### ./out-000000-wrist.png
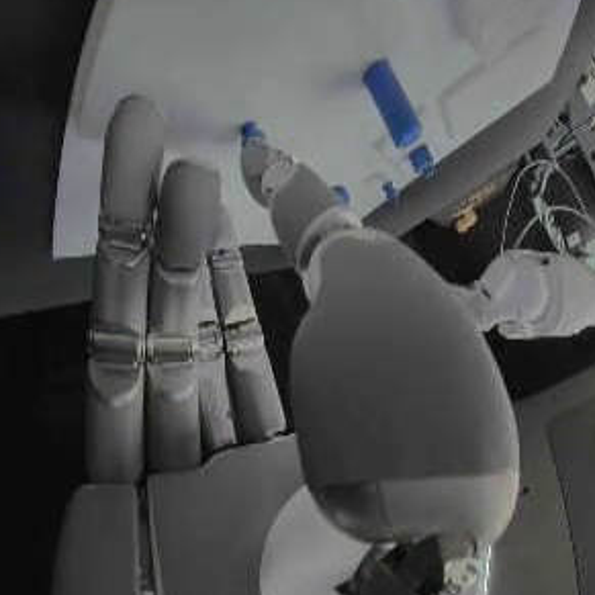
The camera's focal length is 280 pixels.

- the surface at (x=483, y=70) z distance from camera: 0.163 metres
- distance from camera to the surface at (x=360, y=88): 0.150 metres
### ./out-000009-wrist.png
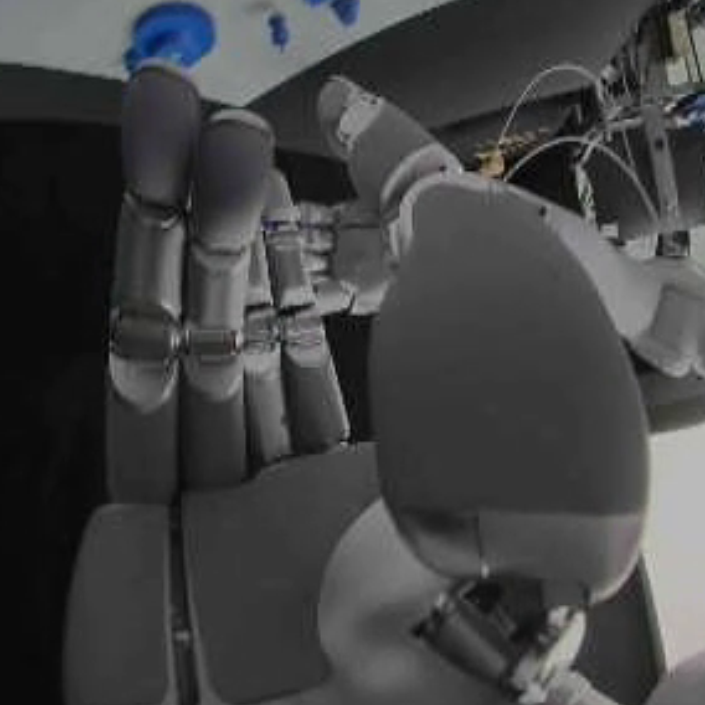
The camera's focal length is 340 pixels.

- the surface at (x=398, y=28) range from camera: 0.247 metres
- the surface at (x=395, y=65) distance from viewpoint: 0.328 metres
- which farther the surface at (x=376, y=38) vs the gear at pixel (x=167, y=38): The surface at (x=376, y=38)
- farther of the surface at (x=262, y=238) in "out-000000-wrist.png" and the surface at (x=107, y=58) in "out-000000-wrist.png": The surface at (x=262, y=238) in "out-000000-wrist.png"
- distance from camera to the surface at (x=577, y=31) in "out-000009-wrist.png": 0.260 metres
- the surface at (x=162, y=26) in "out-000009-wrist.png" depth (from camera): 0.149 metres
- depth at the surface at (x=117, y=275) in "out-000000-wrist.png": 0.071 metres
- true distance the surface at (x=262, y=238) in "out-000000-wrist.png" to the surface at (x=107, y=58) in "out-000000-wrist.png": 0.237 metres
